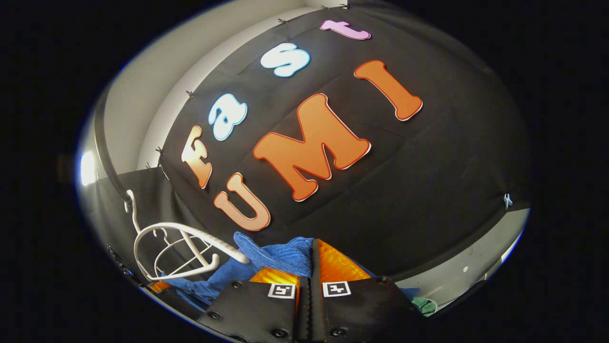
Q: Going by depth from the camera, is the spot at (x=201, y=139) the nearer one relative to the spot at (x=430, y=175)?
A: No.
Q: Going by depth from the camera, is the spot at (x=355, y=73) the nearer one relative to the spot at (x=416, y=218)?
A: Yes.
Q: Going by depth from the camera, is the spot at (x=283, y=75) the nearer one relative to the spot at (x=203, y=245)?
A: Yes.
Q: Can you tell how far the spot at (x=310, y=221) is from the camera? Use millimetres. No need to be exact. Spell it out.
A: Six hundred three millimetres.
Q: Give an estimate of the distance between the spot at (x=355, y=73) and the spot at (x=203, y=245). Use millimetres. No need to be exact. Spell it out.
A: One thousand two hundred thirty-one millimetres.
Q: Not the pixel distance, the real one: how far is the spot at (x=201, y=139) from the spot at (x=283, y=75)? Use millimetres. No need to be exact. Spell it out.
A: Five hundred twenty-seven millimetres.
